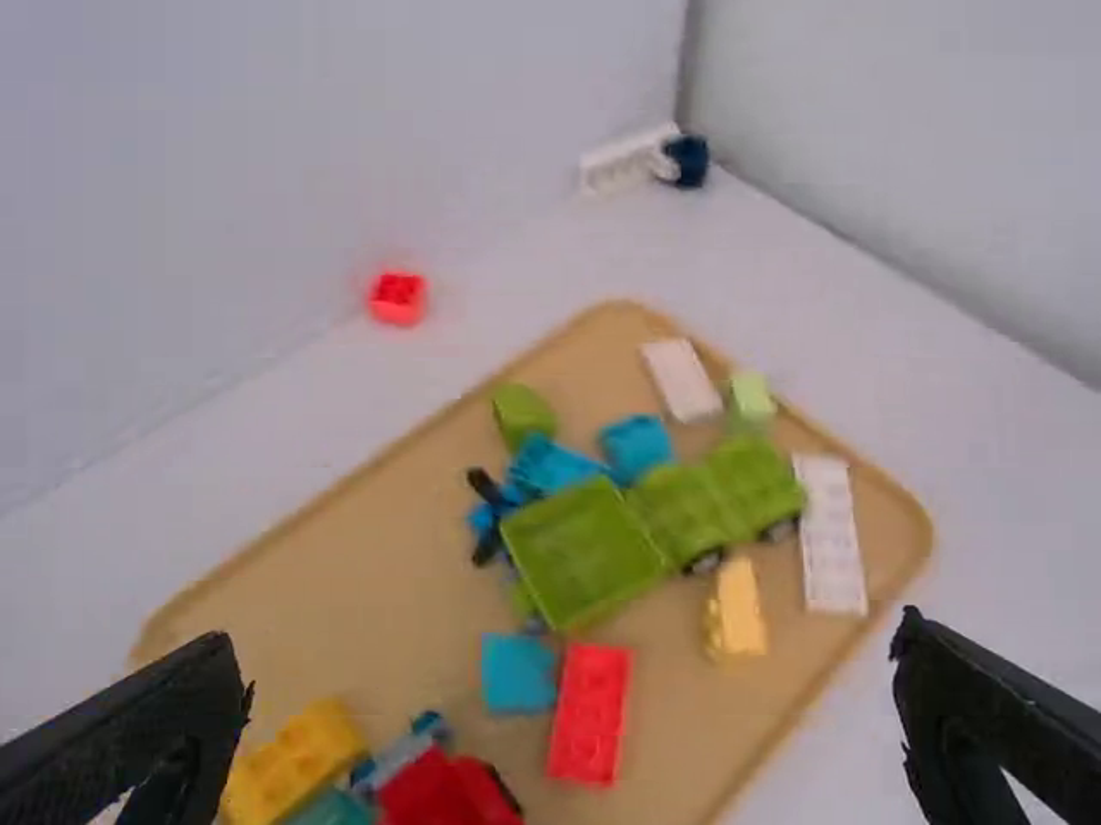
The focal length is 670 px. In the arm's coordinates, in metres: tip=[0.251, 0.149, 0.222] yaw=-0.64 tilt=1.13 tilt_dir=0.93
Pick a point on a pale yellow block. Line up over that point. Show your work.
Pale yellow block: pixel (738, 611)
Where the gripper would land: below the picture
Offset right in the picture ~ 0.087 m
Offset up in the picture ~ 0.101 m
Picture right, in the arm's axes = (cos(yaw), sin(yaw)) = (cos(-0.64), sin(-0.64)) = (0.802, -0.597)
Picture up, in the arm's axes = (-sin(yaw), cos(yaw)) = (0.597, 0.802)
Move = offset right * picture right + offset up * picture up = 0.087 * (0.802, -0.597) + 0.101 * (0.597, 0.802) = (0.130, 0.029) m
Target = tip + move = (0.251, 0.149) + (0.130, 0.029) = (0.381, 0.178) m
Length of the move = sqrt(0.130**2 + 0.029**2) = 0.133 m
Already lined up (within 0.02 m)? 0.133 >= 0.02, so no
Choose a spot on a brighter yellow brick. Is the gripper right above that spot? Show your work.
Brighter yellow brick: pixel (296, 762)
Where the gripper would land: below the picture
Offset right in the picture ~ -0.121 m
Offset up in the picture ~ 0.035 m
Picture right, in the arm's axes = (cos(yaw), sin(yaw)) = (cos(-0.64), sin(-0.64)) = (0.802, -0.597)
Picture up, in the arm's axes = (-sin(yaw), cos(yaw)) = (0.597, 0.802)
Move = offset right * picture right + offset up * picture up = -0.121 * (0.802, -0.597) + 0.035 * (0.597, 0.802) = (-0.076, 0.100) m
Target = tip + move = (0.251, 0.149) + (-0.076, 0.100) = (0.175, 0.249) m
Length of the move = sqrt((-0.076)**2 + 0.100**2) = 0.126 m
Lined up (within 0.02 m)? 0.126 >= 0.02, so no
